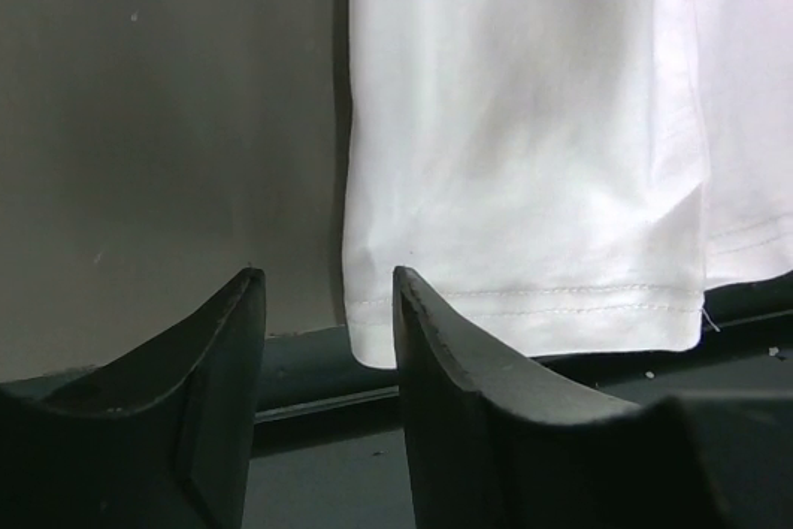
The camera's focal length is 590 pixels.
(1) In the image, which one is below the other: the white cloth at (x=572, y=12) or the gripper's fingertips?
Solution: the gripper's fingertips
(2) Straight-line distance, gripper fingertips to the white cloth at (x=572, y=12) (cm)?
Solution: 9.1
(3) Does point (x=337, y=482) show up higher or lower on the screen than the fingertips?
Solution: lower
